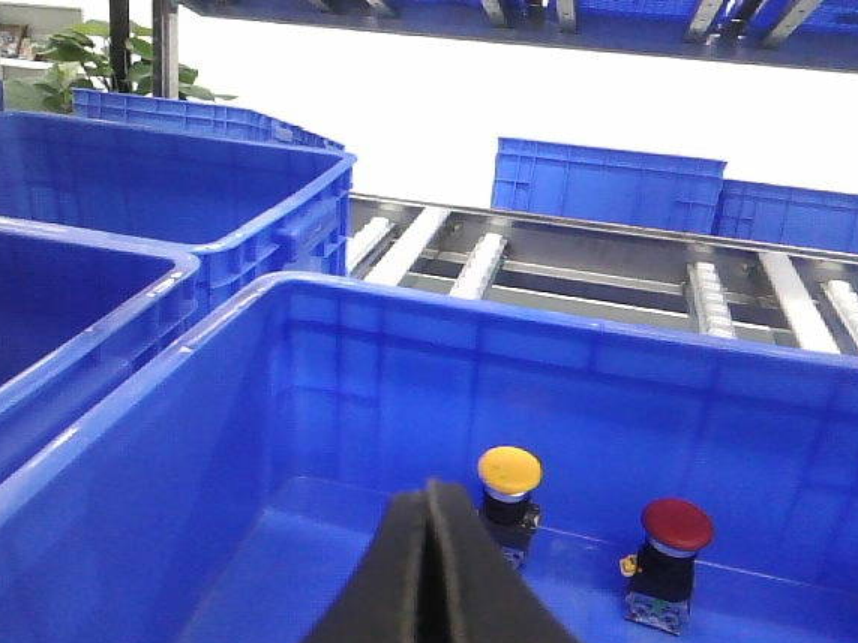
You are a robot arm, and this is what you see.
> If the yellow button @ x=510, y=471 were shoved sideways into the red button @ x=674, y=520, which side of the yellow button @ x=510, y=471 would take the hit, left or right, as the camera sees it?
right
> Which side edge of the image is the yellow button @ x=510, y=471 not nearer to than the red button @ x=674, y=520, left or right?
right
